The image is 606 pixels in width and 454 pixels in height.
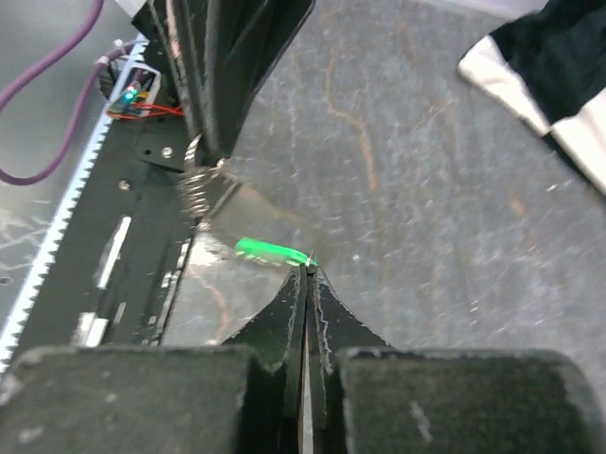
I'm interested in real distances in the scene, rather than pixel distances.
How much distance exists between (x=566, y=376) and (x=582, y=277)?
1.639 ft

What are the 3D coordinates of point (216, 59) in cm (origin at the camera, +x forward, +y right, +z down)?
(14.4, -3.0, -5.9)

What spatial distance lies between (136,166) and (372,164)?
247 millimetres

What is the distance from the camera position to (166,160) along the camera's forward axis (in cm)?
41.4

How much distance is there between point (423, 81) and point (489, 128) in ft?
0.318

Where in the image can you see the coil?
(195,194)

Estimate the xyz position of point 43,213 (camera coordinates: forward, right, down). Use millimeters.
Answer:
(389, -245, -13)

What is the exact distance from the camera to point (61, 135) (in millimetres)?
417

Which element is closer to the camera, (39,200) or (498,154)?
(39,200)

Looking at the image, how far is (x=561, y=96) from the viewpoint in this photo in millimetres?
465

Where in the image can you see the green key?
[271,251]

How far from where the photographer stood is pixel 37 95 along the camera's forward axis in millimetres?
427

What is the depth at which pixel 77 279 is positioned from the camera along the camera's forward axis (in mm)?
373

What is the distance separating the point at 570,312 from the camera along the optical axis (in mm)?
424

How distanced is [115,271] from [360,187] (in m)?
0.256

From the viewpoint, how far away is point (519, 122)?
49.5 cm

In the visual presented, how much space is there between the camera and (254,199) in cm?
42.2

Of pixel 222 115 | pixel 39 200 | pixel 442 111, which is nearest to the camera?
pixel 222 115

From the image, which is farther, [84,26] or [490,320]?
[490,320]
